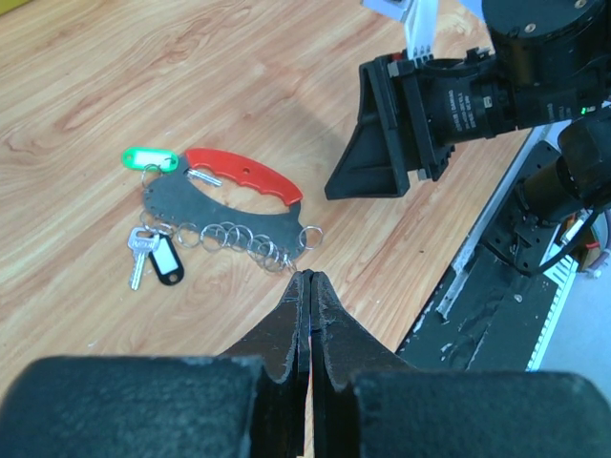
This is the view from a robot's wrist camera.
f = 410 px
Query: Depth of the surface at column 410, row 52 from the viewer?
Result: 28.9 centimeters
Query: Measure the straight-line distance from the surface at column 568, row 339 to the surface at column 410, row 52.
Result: 35.0 centimeters
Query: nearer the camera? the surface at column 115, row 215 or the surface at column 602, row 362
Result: the surface at column 115, row 215
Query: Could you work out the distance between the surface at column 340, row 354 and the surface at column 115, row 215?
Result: 32.4 centimeters
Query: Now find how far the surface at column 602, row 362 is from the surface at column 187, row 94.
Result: 52.2 centimeters
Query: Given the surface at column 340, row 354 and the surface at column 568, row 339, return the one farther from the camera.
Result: the surface at column 568, row 339
